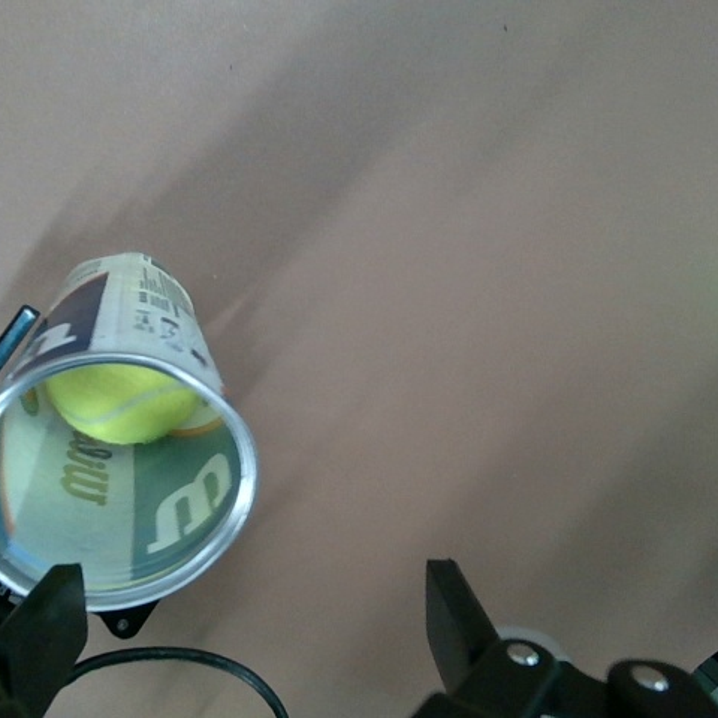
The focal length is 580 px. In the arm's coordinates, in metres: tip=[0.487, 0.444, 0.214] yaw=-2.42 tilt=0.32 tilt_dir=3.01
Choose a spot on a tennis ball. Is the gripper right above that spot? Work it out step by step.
Tennis ball: at (123, 397)
Going straight down, the gripper lands at: (246, 528)
Offset right in the image: about -0.037 m
Offset up in the image: about 0.030 m
Image right, in the arm's axes = (cos(yaw), sin(yaw)) = (cos(-2.42), sin(-2.42)) = (-0.751, -0.661)
Image up, in the arm's axes = (-sin(yaw), cos(yaw)) = (0.661, -0.751)
Move = offset right * image right + offset up * image up = -0.037 * (-0.751, -0.661) + 0.030 * (0.661, -0.751) = (0.048, 0.002) m
New position = tip + move = (0.487, 0.444) + (0.048, 0.002) = (0.535, 0.446) m
Length of the move = sqrt(0.048^2 + 0.002^2) = 0.048 m
Lined up (within 0.02 m)? 0.048 >= 0.02, so no
